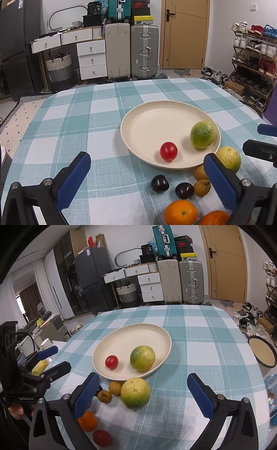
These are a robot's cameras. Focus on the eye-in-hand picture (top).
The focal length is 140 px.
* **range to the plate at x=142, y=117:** 35.2 cm
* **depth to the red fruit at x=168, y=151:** 23.1 cm
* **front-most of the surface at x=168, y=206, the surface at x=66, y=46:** the surface at x=168, y=206
